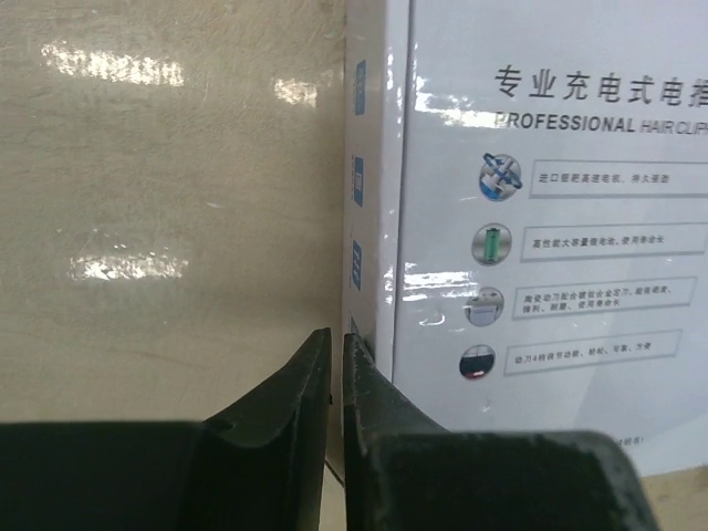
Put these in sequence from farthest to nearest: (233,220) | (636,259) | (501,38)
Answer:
(233,220) > (636,259) > (501,38)

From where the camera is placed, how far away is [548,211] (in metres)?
0.137

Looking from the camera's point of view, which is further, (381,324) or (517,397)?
(517,397)

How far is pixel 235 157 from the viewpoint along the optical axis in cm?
16.6

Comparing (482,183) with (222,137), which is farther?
(222,137)

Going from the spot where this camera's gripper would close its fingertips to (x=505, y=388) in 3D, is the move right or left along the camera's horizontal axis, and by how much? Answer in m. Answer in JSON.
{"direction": "right", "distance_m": 0.059}

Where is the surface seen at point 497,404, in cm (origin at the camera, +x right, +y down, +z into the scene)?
(4.8, 4.8, 15.3)

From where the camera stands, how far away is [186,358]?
0.184 meters

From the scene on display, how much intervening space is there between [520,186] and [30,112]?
166 mm

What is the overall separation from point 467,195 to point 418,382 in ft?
0.205

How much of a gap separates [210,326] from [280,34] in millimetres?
119

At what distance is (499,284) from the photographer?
14.0cm

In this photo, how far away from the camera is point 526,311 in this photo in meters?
0.145

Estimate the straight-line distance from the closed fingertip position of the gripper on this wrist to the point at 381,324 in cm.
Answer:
2.2

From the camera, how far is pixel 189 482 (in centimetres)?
4.6

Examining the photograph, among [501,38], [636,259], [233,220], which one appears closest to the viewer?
[501,38]

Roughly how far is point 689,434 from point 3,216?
280 mm

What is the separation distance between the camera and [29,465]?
1.23 inches

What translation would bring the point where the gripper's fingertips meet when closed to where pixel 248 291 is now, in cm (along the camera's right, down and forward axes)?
(-3.9, -1.5, 3.4)

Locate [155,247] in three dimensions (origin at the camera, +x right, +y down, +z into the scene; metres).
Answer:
(-0.081, -0.009, 0.168)

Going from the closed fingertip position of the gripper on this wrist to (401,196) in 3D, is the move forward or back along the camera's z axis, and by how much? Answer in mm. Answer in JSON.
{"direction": "back", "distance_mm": 24}

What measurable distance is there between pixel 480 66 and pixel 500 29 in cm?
1.1

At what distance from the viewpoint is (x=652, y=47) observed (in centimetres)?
12.9

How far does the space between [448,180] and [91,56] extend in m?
0.128

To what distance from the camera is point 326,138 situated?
0.171m

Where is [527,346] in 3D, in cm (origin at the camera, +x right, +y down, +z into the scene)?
(5.8, 2.7, 14.9)

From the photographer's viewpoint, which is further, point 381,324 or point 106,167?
point 106,167
